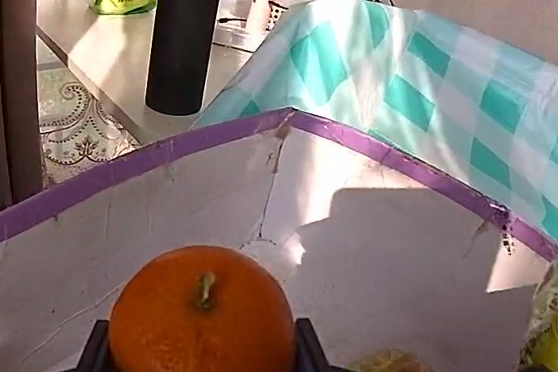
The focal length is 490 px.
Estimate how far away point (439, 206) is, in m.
0.298
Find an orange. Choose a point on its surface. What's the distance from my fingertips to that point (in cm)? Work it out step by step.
Where the fingertips would meet: pixel (205, 339), depth: about 13.1 cm
Orange: pixel (200, 323), depth: about 9.8 cm
Forward = object depth - fingertip depth = 9.8 - 13.1 = -3.3 cm
Right of the fingertips: about -0.1 cm
Down from the fingertips: about -1.2 cm
Total distance = sqrt(forward^2 + right^2 + down^2) = sqrt((-3.3)^2 + (-0.1)^2 + (-1.2)^2) = 3.5 cm
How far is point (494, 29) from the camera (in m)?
0.968
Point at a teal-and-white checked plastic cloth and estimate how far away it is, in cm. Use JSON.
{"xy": [466, 83], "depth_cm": 53.3}
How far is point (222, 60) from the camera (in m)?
0.730
